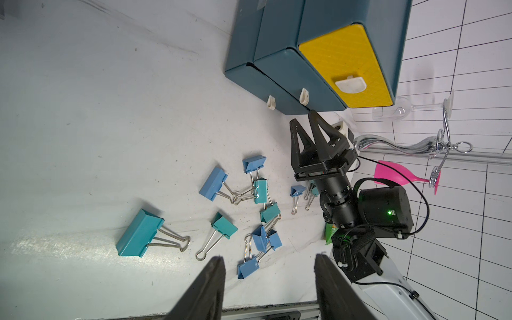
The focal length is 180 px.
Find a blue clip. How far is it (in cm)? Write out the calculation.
Pixel: (253, 163)
Endpoints: (243, 167), (265, 159)
Apparent span = sqrt((265 - 243)**2 + (167 - 159)**2) = 23 px
Actual span ~ 5.2 cm
Distance from the camera = focal length * actual span / apparent span = 180 * 5.2 / 23 = 40.7 cm
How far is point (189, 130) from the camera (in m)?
0.282
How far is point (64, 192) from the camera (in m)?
0.194
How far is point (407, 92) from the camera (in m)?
0.609
